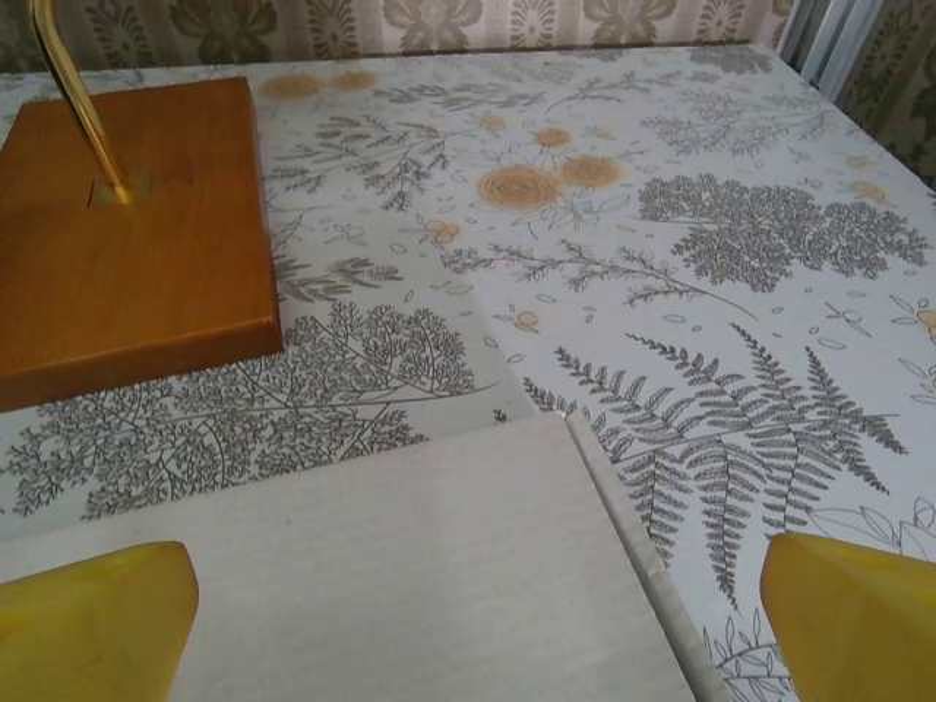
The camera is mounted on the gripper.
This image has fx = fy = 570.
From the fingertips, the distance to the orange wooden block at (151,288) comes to 18.1 centimetres.
